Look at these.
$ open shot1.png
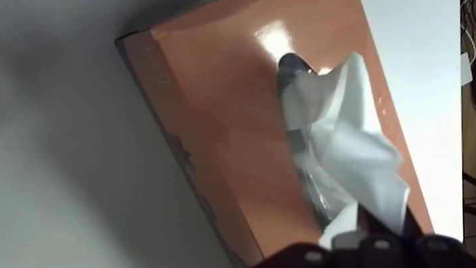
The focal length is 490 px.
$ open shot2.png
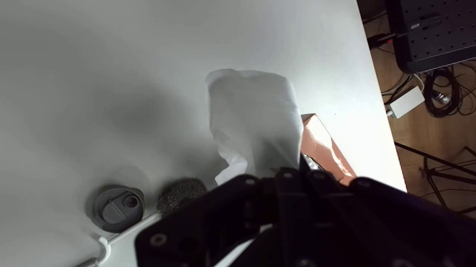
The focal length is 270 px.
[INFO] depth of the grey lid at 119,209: 484 mm
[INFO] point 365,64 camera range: 568 mm
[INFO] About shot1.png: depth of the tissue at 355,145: 164 mm
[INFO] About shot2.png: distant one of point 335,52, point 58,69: Point 335,52
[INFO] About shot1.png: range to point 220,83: 254 mm
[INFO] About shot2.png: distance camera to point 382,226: 87 mm
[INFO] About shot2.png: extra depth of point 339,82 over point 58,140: 85 mm
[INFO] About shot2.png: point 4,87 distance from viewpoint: 457 mm
